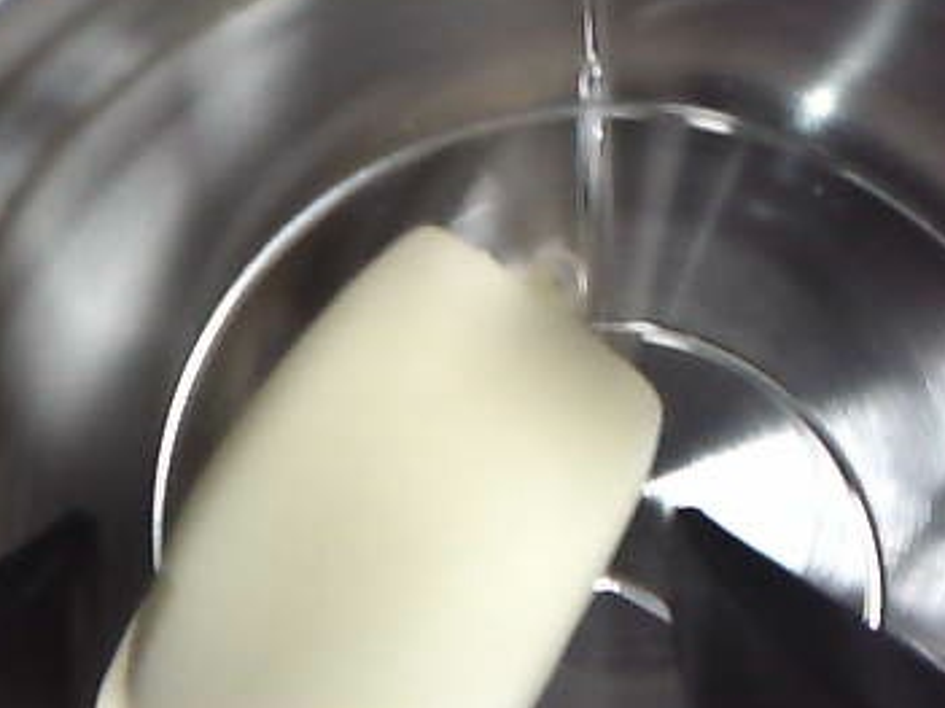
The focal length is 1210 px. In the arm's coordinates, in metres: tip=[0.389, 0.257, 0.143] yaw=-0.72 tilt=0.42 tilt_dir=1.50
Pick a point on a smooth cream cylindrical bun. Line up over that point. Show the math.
Smooth cream cylindrical bun: at (383, 666)
Spot straight below the gripper: (386, 551)
Error right in the image ≈ 0.004 m
Error up in the image ≈ -0.005 m
Image right, in the arm's axes = (cos(yaw), sin(yaw)) = (cos(-0.72), sin(-0.72)) = (0.752, -0.659)
Image up, in the arm's axes = (-sin(yaw), cos(yaw)) = (0.659, 0.752)
Move = error right × image right + error up × image up = 0.004 × (0.752, -0.659) + (-0.005) × (0.659, 0.752) = (0.000, -0.006) m
Target = tip + move = (0.389, 0.257) + (0.000, -0.006) = (0.389, 0.251) m
Length of the move = √(0.000² + (-0.006)²) = 0.006 m
Lined up already (within 0.02 m)? 0.006 < 0.02, so yes
